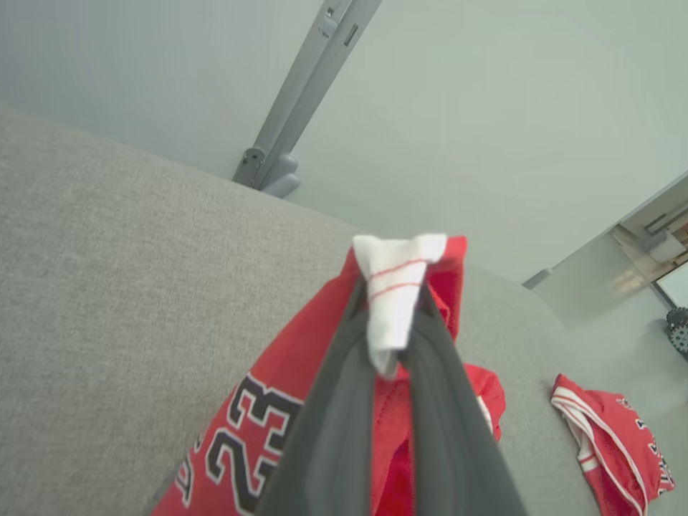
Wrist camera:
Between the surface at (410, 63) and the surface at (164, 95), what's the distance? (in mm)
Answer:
About 400mm, straight-line.
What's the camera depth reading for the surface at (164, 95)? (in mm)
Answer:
562mm or so.
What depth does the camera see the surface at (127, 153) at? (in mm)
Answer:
318mm.
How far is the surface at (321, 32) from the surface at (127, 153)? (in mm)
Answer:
The distance is about 353mm.
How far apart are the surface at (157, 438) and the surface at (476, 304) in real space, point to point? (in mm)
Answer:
Around 389mm, point to point.
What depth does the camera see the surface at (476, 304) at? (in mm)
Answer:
The camera is 462mm from the surface at (476, 304).
